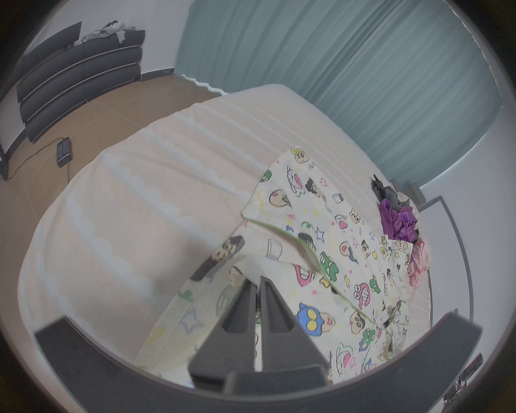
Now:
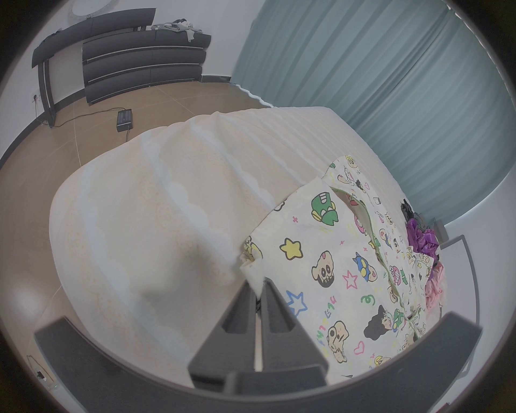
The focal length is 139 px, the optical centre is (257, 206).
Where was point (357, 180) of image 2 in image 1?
[308, 179]
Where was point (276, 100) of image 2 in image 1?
[226, 83]
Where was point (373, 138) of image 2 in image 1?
[336, 109]
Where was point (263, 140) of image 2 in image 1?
[150, 181]
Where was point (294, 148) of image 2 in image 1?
[202, 171]
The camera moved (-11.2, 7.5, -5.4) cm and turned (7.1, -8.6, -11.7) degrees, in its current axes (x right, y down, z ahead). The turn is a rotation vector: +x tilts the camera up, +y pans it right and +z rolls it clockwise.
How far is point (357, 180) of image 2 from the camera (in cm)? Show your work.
Same point in image 1: (308, 179)
Lens distortion: too large to triangulate
Depth ≈ 31.6 cm
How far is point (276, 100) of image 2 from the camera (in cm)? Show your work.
Same point in image 1: (226, 83)
Lens distortion: too large to triangulate
Depth ≈ 139.0 cm
